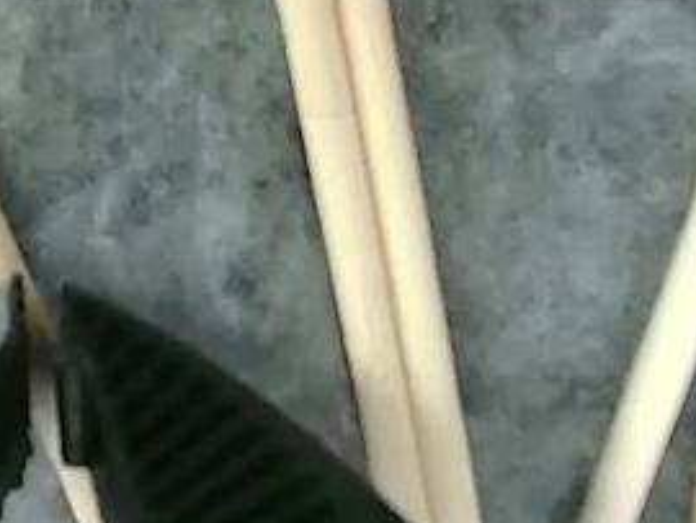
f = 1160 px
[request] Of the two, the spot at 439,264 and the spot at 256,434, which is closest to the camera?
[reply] the spot at 256,434
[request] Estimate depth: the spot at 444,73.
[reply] approx. 0.12 meters
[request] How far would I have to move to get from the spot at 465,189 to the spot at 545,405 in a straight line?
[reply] approx. 0.03 meters
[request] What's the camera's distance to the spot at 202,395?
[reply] approx. 0.11 meters
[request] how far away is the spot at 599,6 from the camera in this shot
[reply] approx. 0.13 meters
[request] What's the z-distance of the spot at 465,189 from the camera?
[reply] approx. 0.13 meters
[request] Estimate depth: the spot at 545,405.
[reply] approx. 0.14 meters
